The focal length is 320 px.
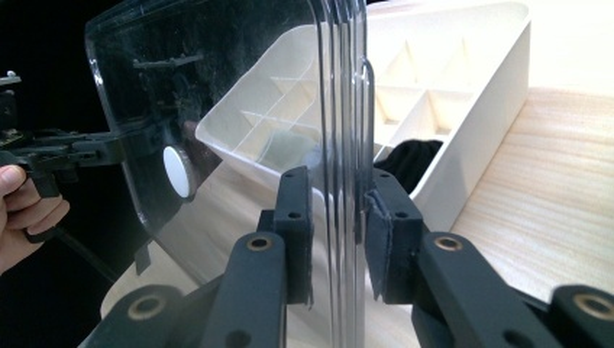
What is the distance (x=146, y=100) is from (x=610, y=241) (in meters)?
0.345

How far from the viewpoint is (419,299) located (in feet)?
0.241

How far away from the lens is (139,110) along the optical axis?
29.0 cm

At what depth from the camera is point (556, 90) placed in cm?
25.0

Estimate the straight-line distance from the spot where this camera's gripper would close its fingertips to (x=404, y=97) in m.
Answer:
0.196

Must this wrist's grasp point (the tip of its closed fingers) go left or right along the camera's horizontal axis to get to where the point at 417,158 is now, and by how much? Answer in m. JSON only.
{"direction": "right", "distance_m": 0.057}

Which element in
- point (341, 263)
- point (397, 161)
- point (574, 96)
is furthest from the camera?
point (574, 96)

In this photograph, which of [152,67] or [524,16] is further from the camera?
[152,67]

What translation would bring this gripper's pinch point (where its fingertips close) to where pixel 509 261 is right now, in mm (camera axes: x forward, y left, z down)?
(79, -115, 48)

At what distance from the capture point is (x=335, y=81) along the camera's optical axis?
0.082 m

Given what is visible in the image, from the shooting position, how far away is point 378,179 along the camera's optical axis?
9.5 cm

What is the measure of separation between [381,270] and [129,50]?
278 mm

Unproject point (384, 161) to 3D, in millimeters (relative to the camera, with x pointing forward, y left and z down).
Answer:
(197, -49, -7)

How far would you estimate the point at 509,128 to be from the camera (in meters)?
0.245

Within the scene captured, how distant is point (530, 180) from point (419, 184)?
105mm

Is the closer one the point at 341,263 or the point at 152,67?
the point at 341,263

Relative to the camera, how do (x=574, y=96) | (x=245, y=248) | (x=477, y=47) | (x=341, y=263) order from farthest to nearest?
(x=477, y=47)
(x=574, y=96)
(x=341, y=263)
(x=245, y=248)

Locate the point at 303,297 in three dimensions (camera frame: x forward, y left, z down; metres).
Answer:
(0.082, 0.001, 0.033)

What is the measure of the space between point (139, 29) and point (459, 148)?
24.8 centimetres

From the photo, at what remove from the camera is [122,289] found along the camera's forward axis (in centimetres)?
37.9

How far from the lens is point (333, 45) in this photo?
8.0 centimetres

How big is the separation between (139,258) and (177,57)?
28.7cm

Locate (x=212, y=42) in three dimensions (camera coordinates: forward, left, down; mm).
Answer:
(198, 60, -82)

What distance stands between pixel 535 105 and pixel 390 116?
118 millimetres

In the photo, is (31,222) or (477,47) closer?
(477,47)

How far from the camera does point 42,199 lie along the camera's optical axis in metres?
0.311

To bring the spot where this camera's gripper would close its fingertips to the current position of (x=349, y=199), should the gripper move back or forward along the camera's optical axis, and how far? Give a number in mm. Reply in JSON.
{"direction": "back", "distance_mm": 23}
